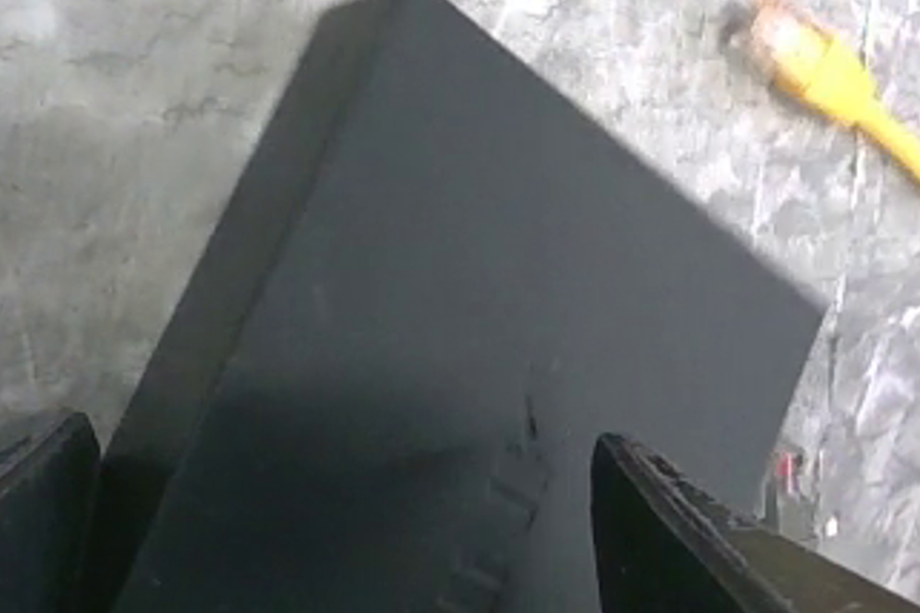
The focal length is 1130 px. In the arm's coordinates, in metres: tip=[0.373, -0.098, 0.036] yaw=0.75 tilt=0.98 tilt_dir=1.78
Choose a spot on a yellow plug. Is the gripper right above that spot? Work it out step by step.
Yellow plug: at (803, 58)
Going straight down, the gripper lands at: (338, 455)
Error right in the image: about 0.133 m
Error up in the image: about 0.067 m
Image right, in the arm's axes = (cos(yaw), sin(yaw)) = (cos(0.75), sin(0.75)) = (0.732, 0.682)
Image up, in the arm's axes = (-sin(yaw), cos(yaw)) = (-0.682, 0.732)
Move = error right * image right + error up * image up = 0.133 * (0.732, 0.682) + 0.067 * (-0.682, 0.732) = (0.052, 0.140) m
Target = tip + move = (0.373, -0.098) + (0.052, 0.140) = (0.425, 0.042) m
Distance to move = sqrt(0.052^2 + 0.140^2) = 0.149 m
Lined up (within 0.02 m)? 0.149 >= 0.02, so no
